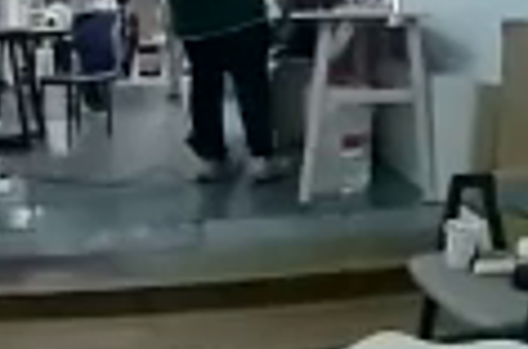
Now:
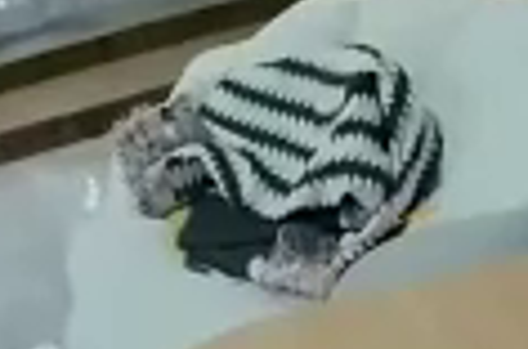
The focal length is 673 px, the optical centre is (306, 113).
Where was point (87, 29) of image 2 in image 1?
[129, 274]
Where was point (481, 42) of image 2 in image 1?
out of view
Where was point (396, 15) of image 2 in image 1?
out of view
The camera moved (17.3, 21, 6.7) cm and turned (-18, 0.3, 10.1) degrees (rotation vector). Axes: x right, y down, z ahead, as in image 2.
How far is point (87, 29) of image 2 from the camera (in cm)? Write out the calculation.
Same point in image 1: (129, 274)
Lens distortion: too large to triangulate
Depth by eye ≈ 213.6 cm
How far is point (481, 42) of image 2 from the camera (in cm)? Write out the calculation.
Same point in image 1: out of view, so can't triangulate
Depth by eye ≈ 99.8 cm
